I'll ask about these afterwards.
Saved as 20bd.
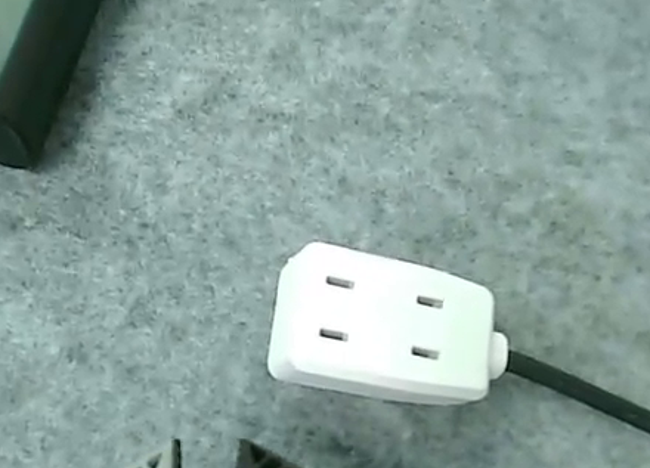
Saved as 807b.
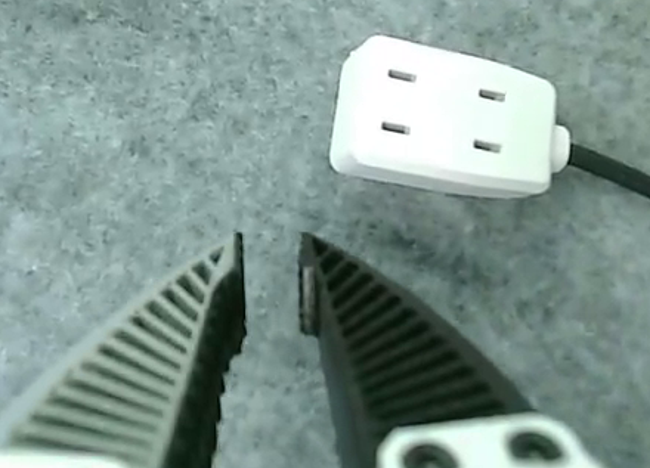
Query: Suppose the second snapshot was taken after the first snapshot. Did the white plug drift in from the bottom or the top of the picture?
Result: the bottom
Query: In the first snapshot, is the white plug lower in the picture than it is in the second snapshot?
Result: yes
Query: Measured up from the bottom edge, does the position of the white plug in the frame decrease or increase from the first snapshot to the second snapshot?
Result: increase
